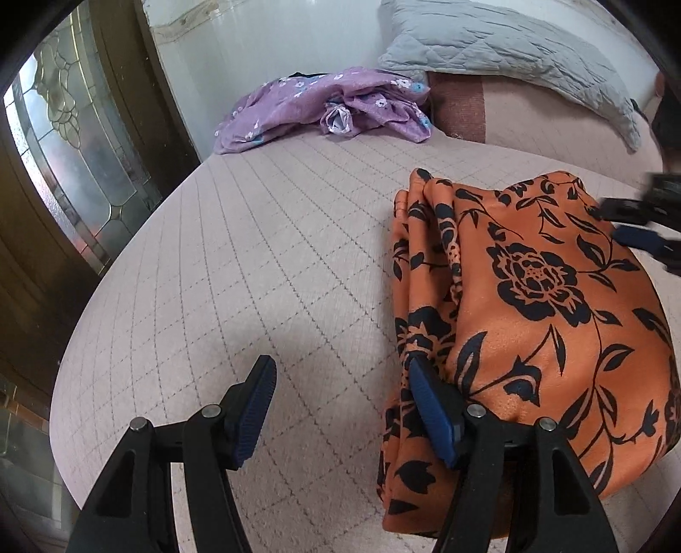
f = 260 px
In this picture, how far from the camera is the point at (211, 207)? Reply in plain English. From the lens, the point at (211, 207) is about 13.4 inches away.
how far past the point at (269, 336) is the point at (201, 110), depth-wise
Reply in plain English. The distance from the camera to the point at (201, 110) minus the distance to the point at (269, 336) comes out to 21.1 inches.
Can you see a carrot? No
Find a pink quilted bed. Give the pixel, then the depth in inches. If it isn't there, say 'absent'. (256, 264), 9.5 inches
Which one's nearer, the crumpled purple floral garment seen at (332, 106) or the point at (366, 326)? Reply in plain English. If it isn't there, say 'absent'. Between the crumpled purple floral garment seen at (332, 106) and the point at (366, 326), the lens is nearest to the point at (366, 326).
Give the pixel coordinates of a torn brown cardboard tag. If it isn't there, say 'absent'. absent
